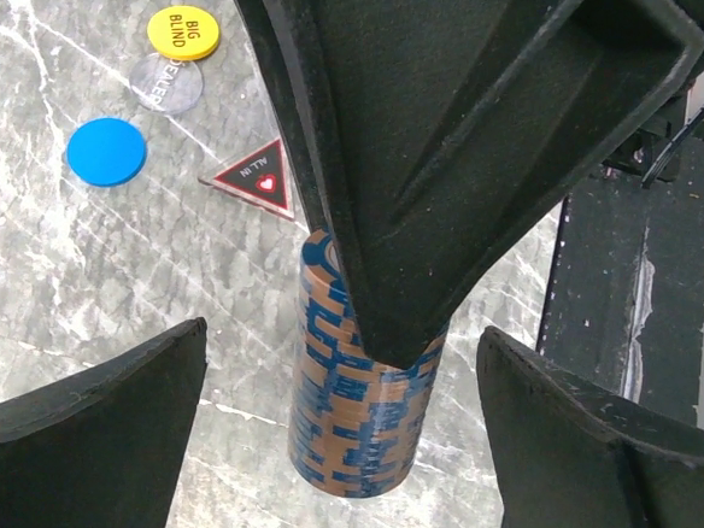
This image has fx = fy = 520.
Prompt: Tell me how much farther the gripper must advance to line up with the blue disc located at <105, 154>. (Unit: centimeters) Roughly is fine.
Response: 20

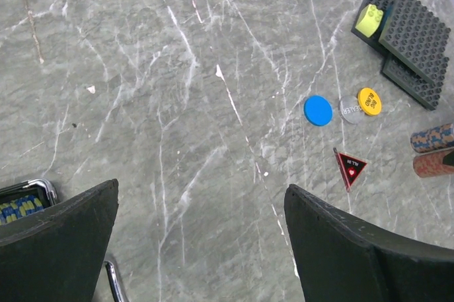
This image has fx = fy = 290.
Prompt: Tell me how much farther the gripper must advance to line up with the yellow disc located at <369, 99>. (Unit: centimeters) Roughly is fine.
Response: 30

